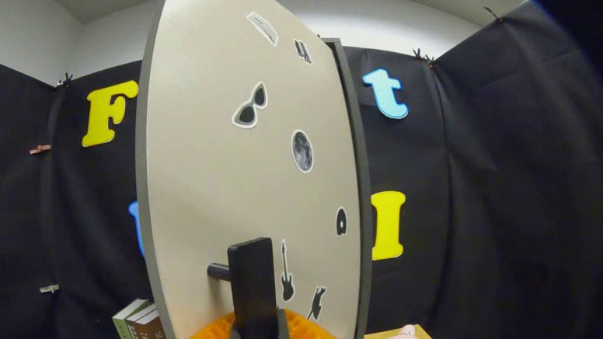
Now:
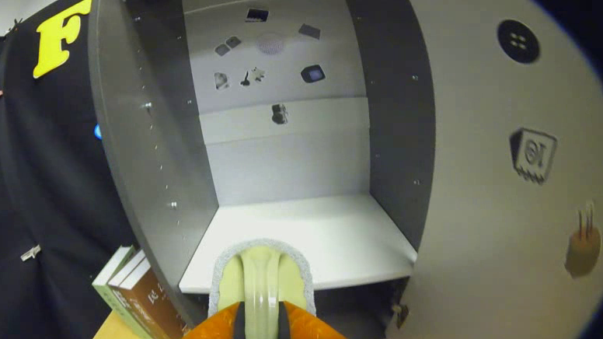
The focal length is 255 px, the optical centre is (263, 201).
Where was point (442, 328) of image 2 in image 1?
out of view
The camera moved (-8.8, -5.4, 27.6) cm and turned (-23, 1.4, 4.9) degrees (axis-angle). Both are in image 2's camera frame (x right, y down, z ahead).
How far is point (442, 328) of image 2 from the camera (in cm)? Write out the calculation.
In image 1: out of view, so can't triangulate
Depth by eye ~ 21.6 cm
